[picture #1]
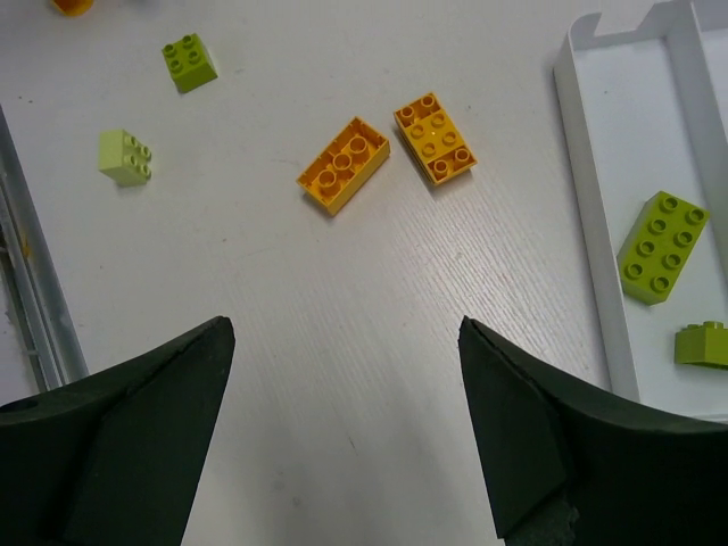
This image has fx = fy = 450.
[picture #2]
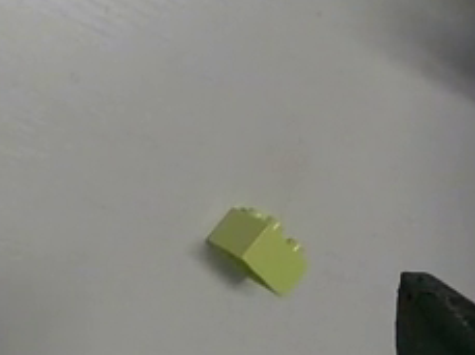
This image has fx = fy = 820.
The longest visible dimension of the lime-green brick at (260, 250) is 0.046 m.
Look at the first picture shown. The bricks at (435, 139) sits 0.306 m from the camera.
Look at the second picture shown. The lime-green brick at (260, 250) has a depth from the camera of 0.350 m.
